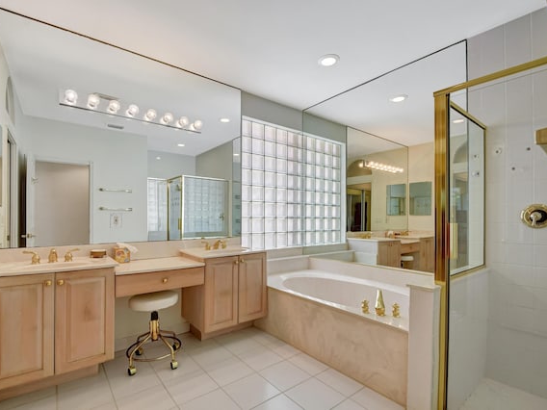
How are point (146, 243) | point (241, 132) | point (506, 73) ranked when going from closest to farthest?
point (506, 73), point (146, 243), point (241, 132)

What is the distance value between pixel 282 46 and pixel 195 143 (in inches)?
49.9

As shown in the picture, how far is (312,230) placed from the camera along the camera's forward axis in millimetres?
3636

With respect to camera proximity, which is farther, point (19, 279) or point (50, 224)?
point (50, 224)

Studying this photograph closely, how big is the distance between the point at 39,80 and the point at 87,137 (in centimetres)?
52

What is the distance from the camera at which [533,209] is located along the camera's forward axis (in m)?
1.82

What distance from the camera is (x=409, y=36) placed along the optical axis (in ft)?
7.18

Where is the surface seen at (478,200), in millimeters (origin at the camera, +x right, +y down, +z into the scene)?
(1404, -30, 1923)

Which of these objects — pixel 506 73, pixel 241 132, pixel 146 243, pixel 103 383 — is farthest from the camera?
pixel 241 132

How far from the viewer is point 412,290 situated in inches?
67.5

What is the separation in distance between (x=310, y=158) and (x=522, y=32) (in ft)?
7.04

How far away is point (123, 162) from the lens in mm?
2425

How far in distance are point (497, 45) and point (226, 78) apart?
230 centimetres

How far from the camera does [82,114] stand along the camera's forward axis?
7.32ft

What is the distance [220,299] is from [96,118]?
1950mm

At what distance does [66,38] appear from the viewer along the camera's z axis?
2046 millimetres

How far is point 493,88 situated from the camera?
6.53ft

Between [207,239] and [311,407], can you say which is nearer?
[311,407]

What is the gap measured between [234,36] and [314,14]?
0.64 m

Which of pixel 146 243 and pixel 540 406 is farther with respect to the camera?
pixel 146 243

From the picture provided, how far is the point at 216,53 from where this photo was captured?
93.5 inches

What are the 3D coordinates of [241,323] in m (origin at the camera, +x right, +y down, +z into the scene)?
(-0.35, 1.25, 2.84)

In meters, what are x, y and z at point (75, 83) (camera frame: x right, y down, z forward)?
(-1.67, -1.02, 2.21)
